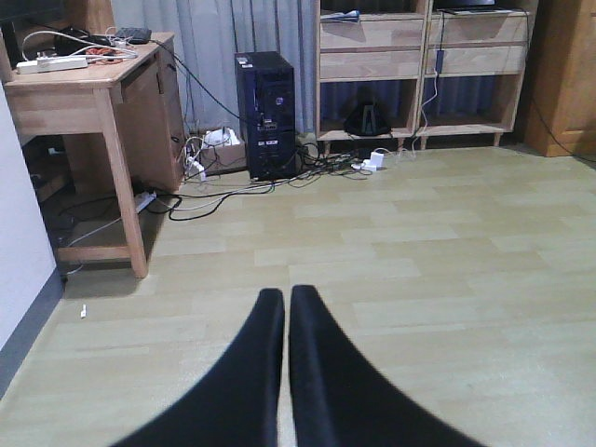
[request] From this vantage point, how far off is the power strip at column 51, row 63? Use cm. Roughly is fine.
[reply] 149 centimetres
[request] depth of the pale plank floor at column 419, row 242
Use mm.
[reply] 1873 millimetres
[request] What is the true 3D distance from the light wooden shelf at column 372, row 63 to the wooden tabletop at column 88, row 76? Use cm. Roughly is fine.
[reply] 158 centimetres
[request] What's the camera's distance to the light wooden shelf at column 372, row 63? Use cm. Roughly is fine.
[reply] 252 centimetres
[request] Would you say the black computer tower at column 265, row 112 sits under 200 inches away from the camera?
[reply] Yes
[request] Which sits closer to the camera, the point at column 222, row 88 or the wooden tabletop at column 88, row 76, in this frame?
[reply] The wooden tabletop at column 88, row 76
